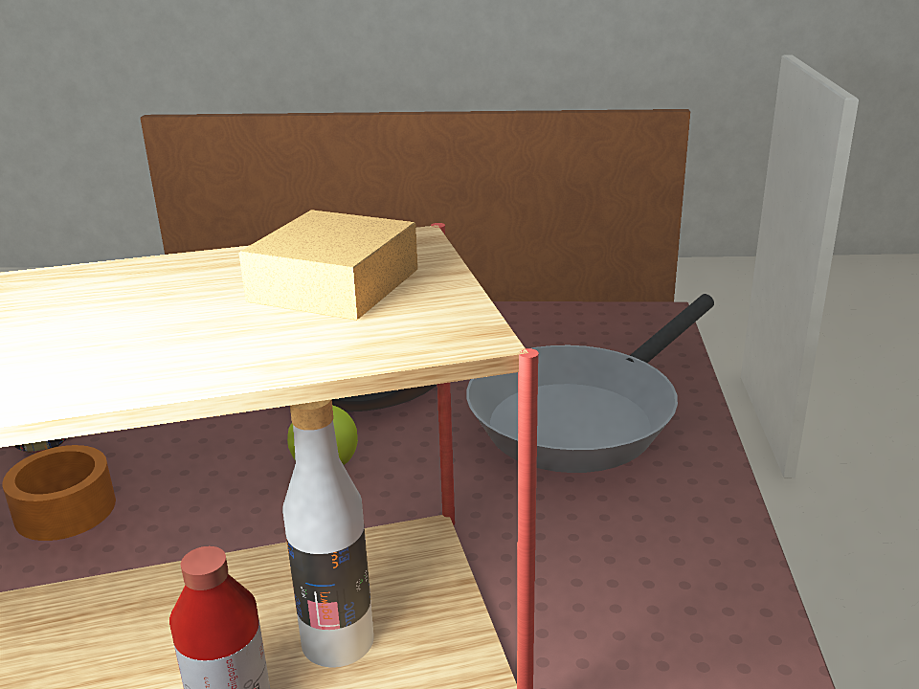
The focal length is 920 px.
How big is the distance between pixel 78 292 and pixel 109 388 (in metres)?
0.16

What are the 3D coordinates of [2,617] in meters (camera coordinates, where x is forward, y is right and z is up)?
(0.797, -0.396, -0.237)

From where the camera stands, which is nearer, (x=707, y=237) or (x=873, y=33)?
(x=873, y=33)

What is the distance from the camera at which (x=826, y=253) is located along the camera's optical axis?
2.23 meters

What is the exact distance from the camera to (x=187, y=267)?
0.70 meters

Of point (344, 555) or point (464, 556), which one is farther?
point (464, 556)

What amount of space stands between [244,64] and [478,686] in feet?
11.11

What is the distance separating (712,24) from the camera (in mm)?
3572

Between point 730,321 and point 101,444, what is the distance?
276.5cm

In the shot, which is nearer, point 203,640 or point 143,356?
point 143,356

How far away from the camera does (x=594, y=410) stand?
3.604 ft

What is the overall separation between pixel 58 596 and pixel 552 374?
0.61 m

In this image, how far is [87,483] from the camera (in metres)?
0.91

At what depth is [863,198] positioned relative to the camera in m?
3.87

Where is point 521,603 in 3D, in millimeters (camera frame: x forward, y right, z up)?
(647, 43, -182)

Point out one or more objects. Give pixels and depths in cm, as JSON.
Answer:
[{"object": "bottle", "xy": [326, 544], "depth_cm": 68.2}]

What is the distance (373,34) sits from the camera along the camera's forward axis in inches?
142.44

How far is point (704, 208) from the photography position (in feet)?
12.82
